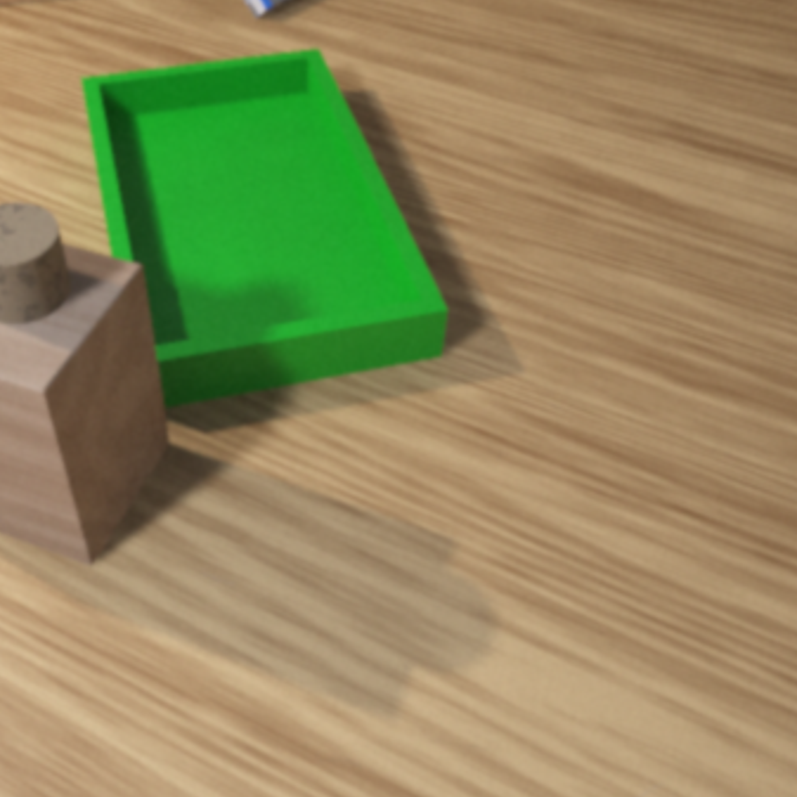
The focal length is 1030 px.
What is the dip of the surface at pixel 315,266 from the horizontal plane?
Approx. 0 degrees
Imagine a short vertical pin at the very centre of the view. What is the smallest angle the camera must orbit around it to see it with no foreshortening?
Approx. 49 degrees
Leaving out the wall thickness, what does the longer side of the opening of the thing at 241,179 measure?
Approx. 16.5cm
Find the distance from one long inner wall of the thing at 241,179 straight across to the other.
Approx. 9.5cm
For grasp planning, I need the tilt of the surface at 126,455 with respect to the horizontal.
Approx. 90 degrees
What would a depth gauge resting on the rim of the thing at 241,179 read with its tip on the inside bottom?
Approx. 1.7cm
